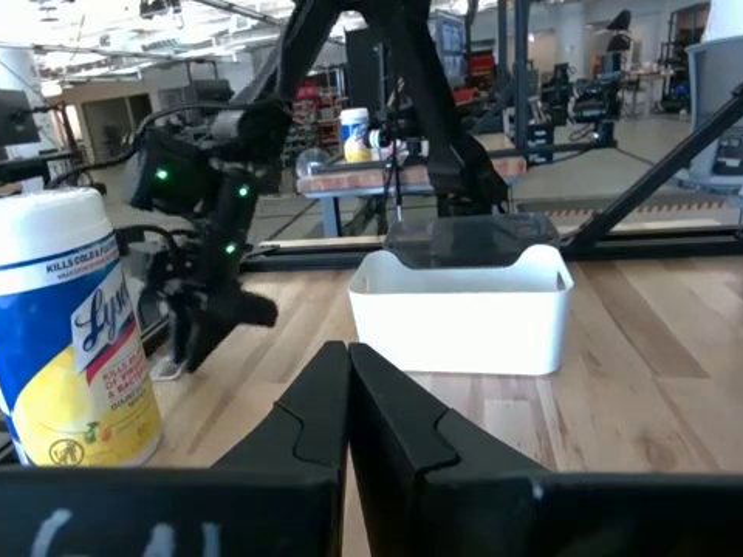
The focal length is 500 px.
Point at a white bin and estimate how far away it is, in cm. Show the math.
Pixel: (448, 319)
Edge pixels: (353, 310), (567, 310)
Size in the image = 567 - 353 = 214 px
Real size ≈ 17.5 cm
Distance from the camera = focal length · real size / size in the image = 500 · 17.5 / 214 = 40.9 cm
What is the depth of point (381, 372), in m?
0.089
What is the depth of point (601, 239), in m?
0.675
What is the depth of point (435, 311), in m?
0.430
